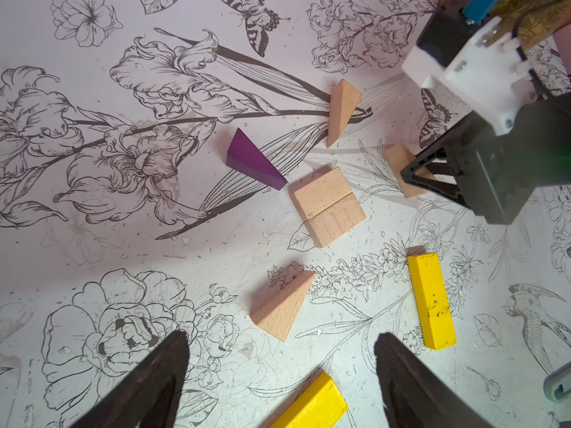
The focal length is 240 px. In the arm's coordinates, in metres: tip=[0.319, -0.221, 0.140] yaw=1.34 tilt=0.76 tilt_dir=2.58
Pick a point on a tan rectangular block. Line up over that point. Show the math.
Tan rectangular block: at (334, 222)
Going straight down, the gripper lands at: (241, 304)
Offset right in the image: about 0.087 m
Offset up in the image: about 0.073 m
Image right, in the arm's axes = (cos(yaw), sin(yaw)) = (cos(1.34), sin(1.34)) = (0.229, 0.973)
Image up, in the arm's axes = (-sin(yaw), cos(yaw)) = (-0.973, 0.229)
Move = offset right * image right + offset up * image up = 0.087 * (0.229, 0.973) + 0.073 * (-0.973, 0.229) = (-0.051, 0.101) m
New position = tip + move = (0.319, -0.221) + (-0.051, 0.101) = (0.268, -0.120) m
Distance to move = sqrt((-0.051)^2 + 0.101^2) = 0.113 m
Lined up before the move (within 0.02 m)? 0.113 >= 0.02, so no
